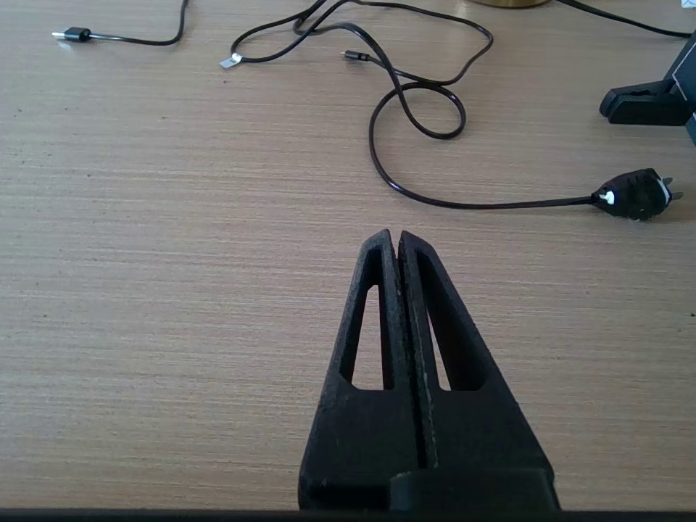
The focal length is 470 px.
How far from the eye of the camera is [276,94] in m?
0.403

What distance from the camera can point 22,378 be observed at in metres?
0.267

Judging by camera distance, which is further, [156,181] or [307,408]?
[156,181]

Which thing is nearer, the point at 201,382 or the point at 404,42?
the point at 201,382

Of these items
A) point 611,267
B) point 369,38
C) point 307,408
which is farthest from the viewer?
point 369,38

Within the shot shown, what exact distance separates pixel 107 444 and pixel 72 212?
6.60 inches

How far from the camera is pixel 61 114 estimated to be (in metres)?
0.380

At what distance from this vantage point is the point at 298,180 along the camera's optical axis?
1.156 feet

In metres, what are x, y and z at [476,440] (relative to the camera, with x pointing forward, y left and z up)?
(0.071, -0.020, -0.027)

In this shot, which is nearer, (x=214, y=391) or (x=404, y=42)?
(x=214, y=391)

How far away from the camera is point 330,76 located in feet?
1.374

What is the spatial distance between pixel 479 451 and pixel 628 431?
250mm

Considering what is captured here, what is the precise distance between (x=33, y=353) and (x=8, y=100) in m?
0.238

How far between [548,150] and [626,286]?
0.130 m

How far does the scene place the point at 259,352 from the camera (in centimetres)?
27.9

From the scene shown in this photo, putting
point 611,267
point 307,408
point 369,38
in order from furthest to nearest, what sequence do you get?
point 369,38, point 611,267, point 307,408

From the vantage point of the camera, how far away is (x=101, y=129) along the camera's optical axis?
0.373 m

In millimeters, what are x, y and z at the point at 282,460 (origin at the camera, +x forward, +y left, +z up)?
(248, 35, -106)

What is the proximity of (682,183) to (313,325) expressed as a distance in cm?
31.8

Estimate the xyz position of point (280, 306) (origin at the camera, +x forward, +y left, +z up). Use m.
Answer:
(0.296, 0.042, -0.029)

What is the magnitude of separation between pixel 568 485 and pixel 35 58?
528 mm

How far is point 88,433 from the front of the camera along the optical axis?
0.252m

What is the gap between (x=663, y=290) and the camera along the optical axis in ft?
1.029
